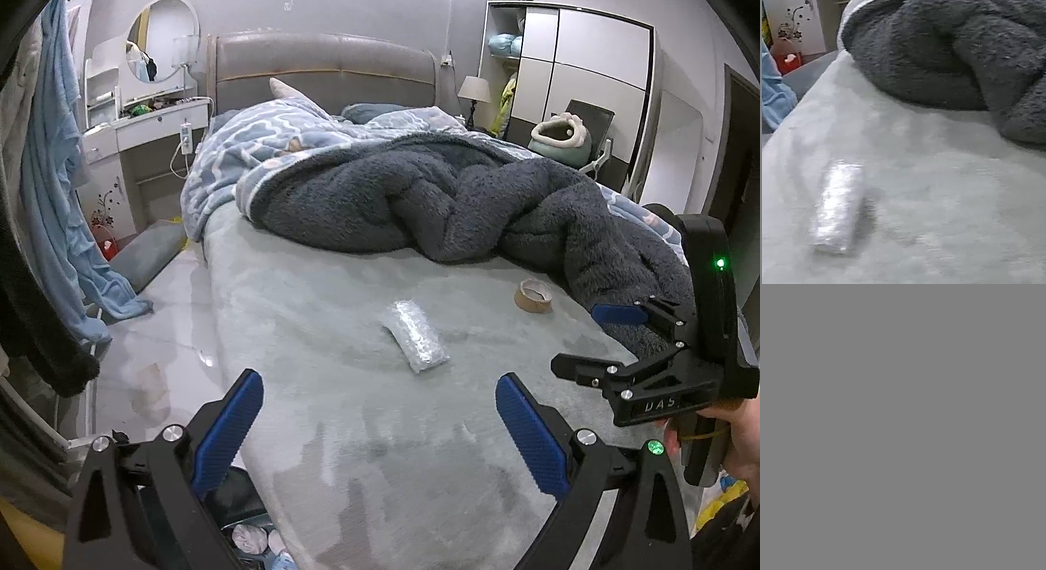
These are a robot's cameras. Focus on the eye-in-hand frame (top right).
(1) How distant is the point at <820, 21> from the point at <948, 275>? Measure in millimeters.
Solution: 1607 millimetres
(2) Camera distance of the point at <832, 220>? Measure in millimeters.
Solution: 212 millimetres
(3) What's the camera depth reading for the point at <1018, 94>? Measure in millimeters.
Solution: 284 millimetres
